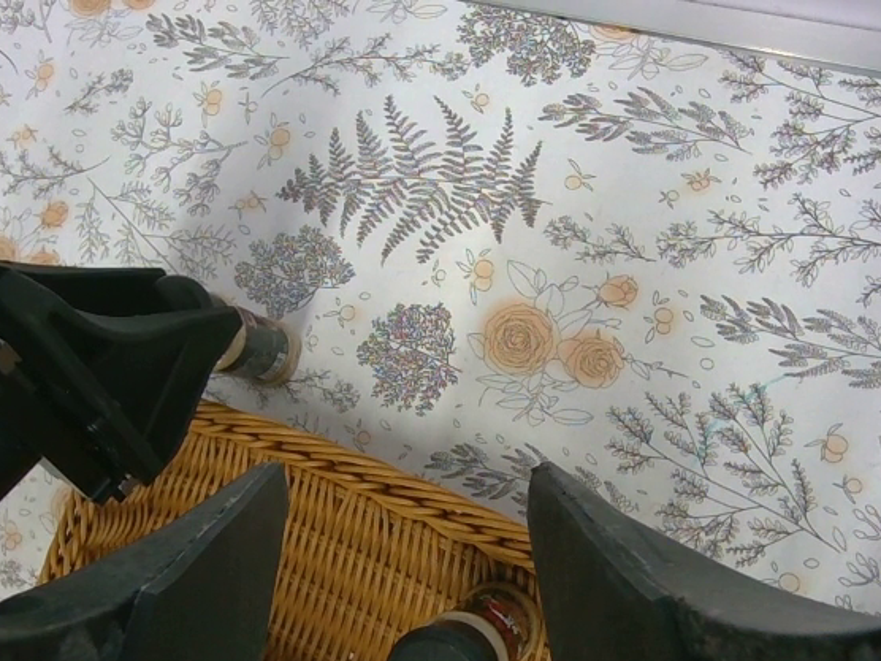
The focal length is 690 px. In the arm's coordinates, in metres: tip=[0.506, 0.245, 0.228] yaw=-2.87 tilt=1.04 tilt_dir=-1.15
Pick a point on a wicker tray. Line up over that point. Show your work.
Wicker tray: at (393, 546)
Where the gripper would land: (515, 483)
Error right in the image ≈ -0.063 m
Error up in the image ≈ -0.033 m
Image right, in the arm's axes = (cos(yaw), sin(yaw)) = (cos(-2.87), sin(-2.87)) = (-0.963, -0.268)
Image up, in the arm's axes = (-sin(yaw), cos(yaw)) = (0.268, -0.963)
Move = error right × image right + error up × image up = -0.063 × (-0.963, -0.268) + (-0.033) × (0.268, -0.963) = (0.052, 0.049) m
New position = tip + move = (0.506, 0.245) + (0.052, 0.049) = (0.558, 0.294) m
Distance to move = √(0.052² + 0.049²) = 0.071 m
Already lined up (within 0.02 m)? 0.071 ≥ 0.02, so no
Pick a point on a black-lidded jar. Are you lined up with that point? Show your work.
Black-lidded jar: at (453, 658)
Where the gripper would land: (515, 483)
Error right in the image ≈ -0.010 m
Error up in the image ≈ -0.064 m
Image right, in the arm's axes = (cos(yaw), sin(yaw)) = (cos(-2.87), sin(-2.87)) = (-0.963, -0.268)
Image up, in the arm's axes = (-sin(yaw), cos(yaw)) = (0.268, -0.963)
Move = error right × image right + error up × image up = -0.010 × (-0.963, -0.268) + (-0.064) × (0.268, -0.963) = (-0.008, 0.064) m
New position = tip + move = (0.506, 0.245) + (-0.008, 0.064) = (0.498, 0.309) m
Distance to move = √((-0.008)² + 0.064²) = 0.064 m
Lined up (within 0.02 m)? 0.064 ≥ 0.02, so no
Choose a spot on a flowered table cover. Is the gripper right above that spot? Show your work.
Flowered table cover: at (659, 262)
Where the gripper would land: (515, 483)
Error right in the image ≈ 0.078 m
Error up in the image ≈ 0.113 m
Image right, in the arm's axes = (cos(yaw), sin(yaw)) = (cos(-2.87), sin(-2.87)) = (-0.963, -0.268)
Image up, in the arm's axes = (-sin(yaw), cos(yaw)) = (0.268, -0.963)
Move = error right × image right + error up × image up = 0.078 × (-0.963, -0.268) + 0.113 × (0.268, -0.963) = (-0.045, -0.130) m
New position = tip + move = (0.506, 0.245) + (-0.045, -0.130) = (0.461, 0.115) m
Distance to move = √((-0.045)² + (-0.130)²) = 0.138 m
Lined up (within 0.02 m)? 0.138 ≥ 0.02, so no
